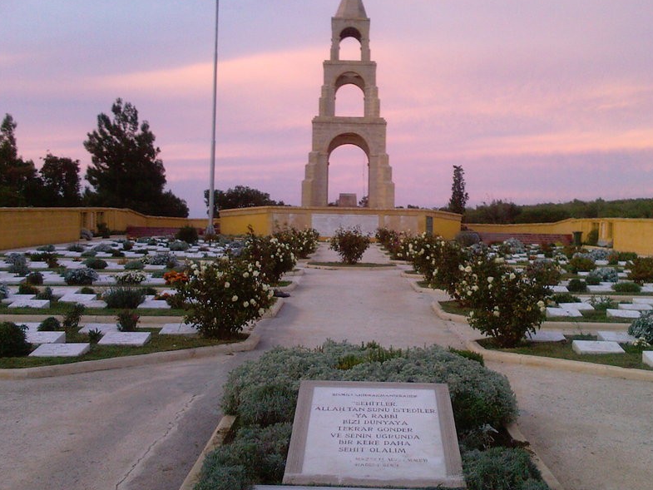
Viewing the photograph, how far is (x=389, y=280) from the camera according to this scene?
16564 mm

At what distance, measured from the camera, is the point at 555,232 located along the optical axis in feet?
122

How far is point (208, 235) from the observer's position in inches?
1141

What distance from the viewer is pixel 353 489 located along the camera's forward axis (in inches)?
153

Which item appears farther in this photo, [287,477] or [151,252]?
[151,252]

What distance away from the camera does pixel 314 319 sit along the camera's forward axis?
35.1 feet

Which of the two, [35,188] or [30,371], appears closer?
[30,371]

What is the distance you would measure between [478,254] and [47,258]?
38.0ft

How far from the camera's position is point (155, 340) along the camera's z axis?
8.61 metres

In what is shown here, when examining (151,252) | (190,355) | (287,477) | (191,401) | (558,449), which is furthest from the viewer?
(151,252)

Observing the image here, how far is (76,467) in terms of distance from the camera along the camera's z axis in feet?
15.5

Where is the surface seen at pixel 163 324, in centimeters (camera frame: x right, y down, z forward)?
(-234, 115, 1003)

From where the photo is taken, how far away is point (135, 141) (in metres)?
44.7

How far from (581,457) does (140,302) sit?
7984mm

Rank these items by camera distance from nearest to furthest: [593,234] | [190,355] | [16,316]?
1. [190,355]
2. [16,316]
3. [593,234]

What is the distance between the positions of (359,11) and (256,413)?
3742cm

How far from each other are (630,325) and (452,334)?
235 cm

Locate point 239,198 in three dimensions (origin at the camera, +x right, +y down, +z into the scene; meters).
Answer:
(-6.34, -3.40, 50.27)

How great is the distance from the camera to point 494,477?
13.0ft

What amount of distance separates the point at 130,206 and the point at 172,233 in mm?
9017

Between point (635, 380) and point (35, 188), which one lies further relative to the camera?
point (35, 188)

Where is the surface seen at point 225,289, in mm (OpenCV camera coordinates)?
(-1266, 550, 8680)

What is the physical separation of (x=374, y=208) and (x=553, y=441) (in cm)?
2861
